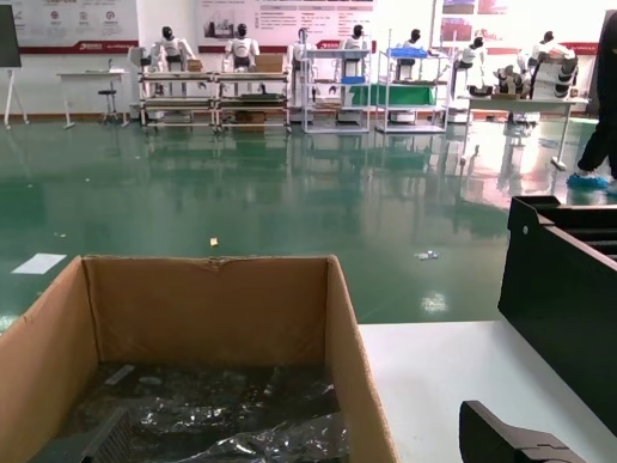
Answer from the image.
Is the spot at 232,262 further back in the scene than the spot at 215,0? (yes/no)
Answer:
No.
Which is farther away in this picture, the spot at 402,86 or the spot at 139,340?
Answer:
The spot at 402,86.
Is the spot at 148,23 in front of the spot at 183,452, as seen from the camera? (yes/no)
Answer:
No.
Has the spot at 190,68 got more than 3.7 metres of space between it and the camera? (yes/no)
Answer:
Yes.
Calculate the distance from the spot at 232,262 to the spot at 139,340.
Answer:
0.13 metres.
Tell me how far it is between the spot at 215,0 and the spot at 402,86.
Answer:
2.80 metres.
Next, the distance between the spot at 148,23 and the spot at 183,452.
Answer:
6.95 metres.
